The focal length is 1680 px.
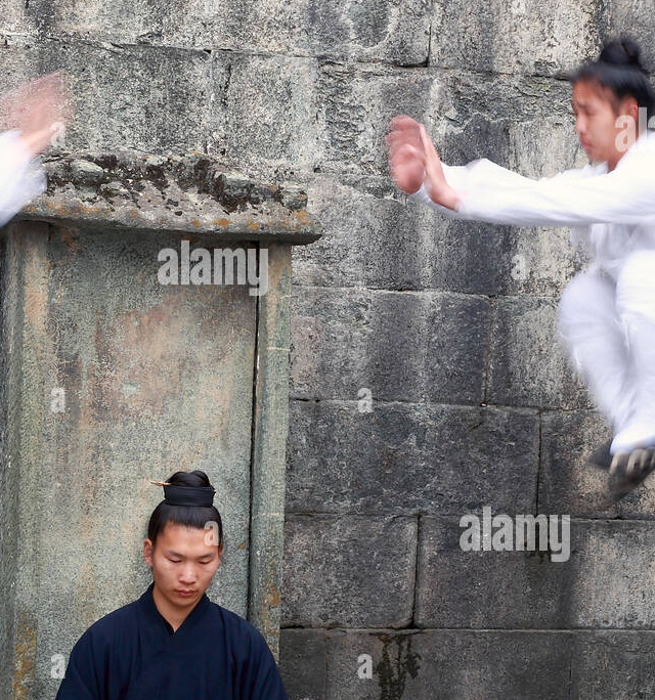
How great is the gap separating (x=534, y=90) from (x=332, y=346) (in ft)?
4.62

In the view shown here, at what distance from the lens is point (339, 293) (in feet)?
23.1

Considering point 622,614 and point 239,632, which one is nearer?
point 239,632

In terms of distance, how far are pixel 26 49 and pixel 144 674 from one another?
2.52 metres

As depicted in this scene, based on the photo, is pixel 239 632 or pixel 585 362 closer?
pixel 239 632

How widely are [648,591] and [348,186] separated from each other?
221cm

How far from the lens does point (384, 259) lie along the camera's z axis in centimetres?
708

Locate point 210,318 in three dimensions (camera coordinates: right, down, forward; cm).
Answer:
(-45, -12, 646)

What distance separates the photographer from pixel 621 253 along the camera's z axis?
22.0 feet

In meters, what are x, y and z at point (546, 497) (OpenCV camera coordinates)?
(0.94, 0.64, 7.32)

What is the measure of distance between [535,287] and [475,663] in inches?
64.0

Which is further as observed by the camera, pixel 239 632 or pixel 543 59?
pixel 543 59

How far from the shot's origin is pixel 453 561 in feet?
23.7

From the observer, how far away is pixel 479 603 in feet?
23.7

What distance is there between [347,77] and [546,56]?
2.91ft

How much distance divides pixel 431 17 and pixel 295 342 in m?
1.49

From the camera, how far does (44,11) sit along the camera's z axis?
6.63m

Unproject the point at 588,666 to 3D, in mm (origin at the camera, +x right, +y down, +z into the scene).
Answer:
(1125, 1366, 7365)

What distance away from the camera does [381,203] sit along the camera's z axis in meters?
7.07

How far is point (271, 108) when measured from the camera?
692 cm

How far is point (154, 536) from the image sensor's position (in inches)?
230
